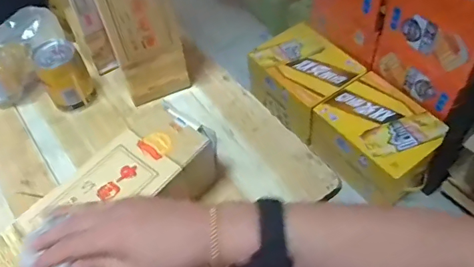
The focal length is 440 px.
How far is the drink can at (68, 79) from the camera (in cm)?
64.6
